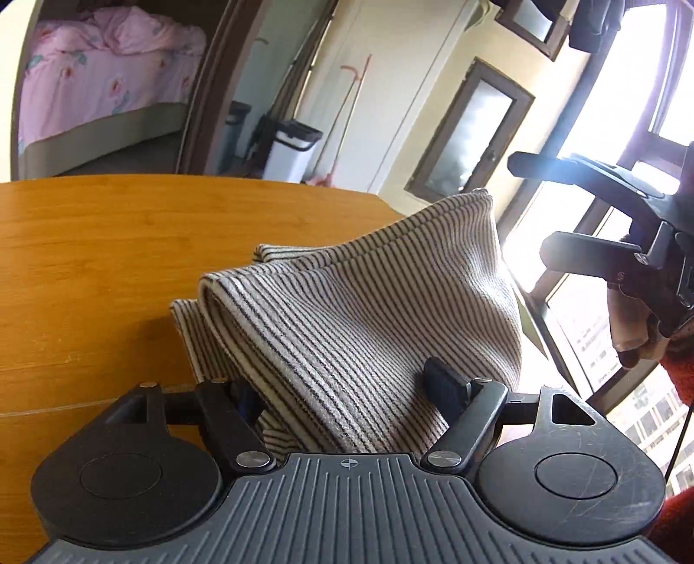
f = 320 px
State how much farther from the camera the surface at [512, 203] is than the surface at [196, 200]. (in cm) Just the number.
157.1

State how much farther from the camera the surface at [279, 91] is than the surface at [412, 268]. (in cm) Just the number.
141.0

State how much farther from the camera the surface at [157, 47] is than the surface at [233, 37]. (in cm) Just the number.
19.9

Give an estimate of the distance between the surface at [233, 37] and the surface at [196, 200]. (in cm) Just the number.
87.3

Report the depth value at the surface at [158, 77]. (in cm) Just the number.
112.8

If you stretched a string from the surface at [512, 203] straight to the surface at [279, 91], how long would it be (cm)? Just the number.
157.7

